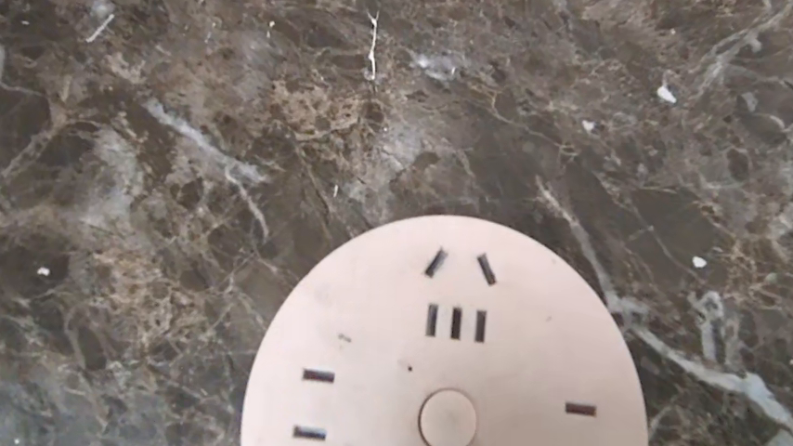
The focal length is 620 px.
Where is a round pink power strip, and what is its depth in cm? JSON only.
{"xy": [444, 401], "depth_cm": 15.4}
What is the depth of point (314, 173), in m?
0.203
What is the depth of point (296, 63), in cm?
21.5
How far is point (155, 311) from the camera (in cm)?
18.7
